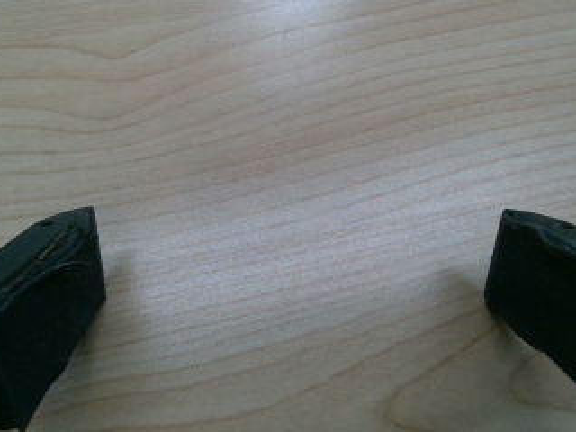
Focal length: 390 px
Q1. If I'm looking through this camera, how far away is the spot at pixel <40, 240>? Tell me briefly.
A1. That's 0.067 metres.

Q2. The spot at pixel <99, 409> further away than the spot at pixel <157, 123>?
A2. no

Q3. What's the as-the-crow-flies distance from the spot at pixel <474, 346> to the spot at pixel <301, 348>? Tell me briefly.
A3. Somewhere around 0.041 metres.

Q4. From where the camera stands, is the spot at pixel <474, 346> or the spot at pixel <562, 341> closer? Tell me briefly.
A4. Going with the spot at pixel <562, 341>.

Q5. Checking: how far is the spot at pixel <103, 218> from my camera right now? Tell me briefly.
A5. Somewhere near 0.102 metres.

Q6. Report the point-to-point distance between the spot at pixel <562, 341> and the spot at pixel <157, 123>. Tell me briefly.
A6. Best guess: 0.108 metres.

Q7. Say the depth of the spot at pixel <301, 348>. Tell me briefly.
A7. That's 0.093 metres.

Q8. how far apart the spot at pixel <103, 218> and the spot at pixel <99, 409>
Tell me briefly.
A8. Estimated: 0.047 metres.

